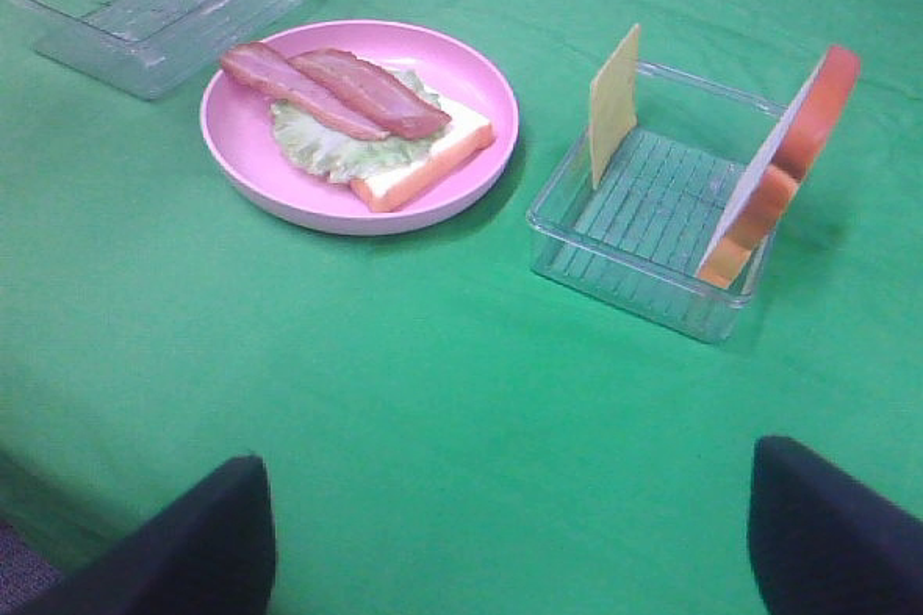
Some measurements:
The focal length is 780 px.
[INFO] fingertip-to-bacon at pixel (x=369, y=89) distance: 45 centimeters
